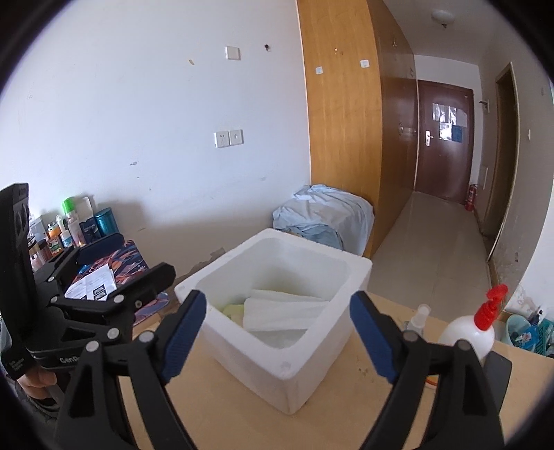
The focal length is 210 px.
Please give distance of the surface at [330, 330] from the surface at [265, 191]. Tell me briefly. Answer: Best guess: 127.4 centimetres.
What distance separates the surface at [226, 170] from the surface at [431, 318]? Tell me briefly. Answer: Around 111.9 centimetres.
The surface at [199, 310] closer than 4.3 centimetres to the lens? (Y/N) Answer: N
